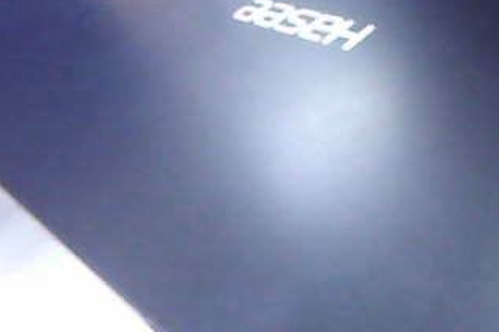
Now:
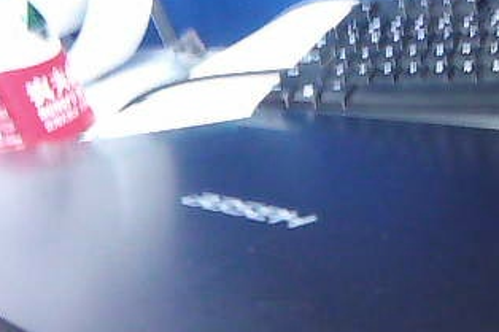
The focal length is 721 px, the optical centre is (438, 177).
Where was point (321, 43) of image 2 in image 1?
out of view
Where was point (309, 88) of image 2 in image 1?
out of view
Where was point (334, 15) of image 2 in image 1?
out of view
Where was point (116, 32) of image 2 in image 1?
out of view
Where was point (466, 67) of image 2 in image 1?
out of view
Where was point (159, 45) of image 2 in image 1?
out of view
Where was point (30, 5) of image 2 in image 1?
out of view
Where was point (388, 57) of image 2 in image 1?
out of view
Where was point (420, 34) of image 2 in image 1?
out of view
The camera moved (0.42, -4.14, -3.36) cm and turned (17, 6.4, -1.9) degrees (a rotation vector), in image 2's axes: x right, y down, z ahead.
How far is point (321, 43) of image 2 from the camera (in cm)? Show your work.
Match in image 1: out of view, so can't triangulate
Depth ≈ 50.5 cm
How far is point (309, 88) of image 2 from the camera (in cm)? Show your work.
Match in image 1: out of view, so can't triangulate
Depth ≈ 44.9 cm
